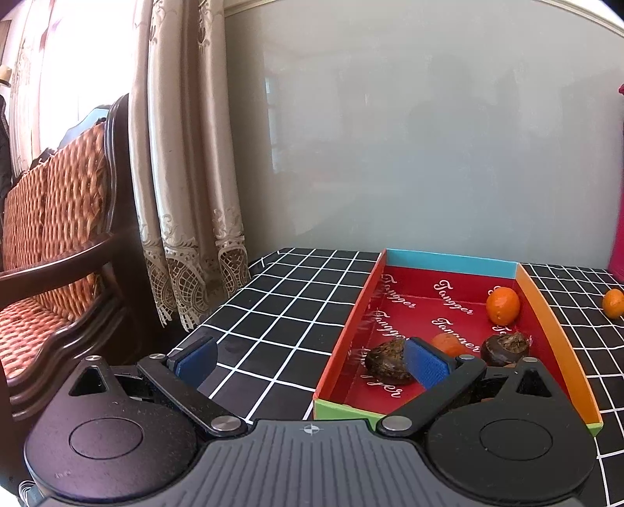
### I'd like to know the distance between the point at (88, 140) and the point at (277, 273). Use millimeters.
598 mm

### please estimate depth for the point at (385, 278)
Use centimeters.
34 cm

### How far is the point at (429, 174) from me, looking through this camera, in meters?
0.45 m

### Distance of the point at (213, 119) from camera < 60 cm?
yes

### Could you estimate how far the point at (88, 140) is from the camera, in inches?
20 in

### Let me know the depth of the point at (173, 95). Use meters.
0.40 m

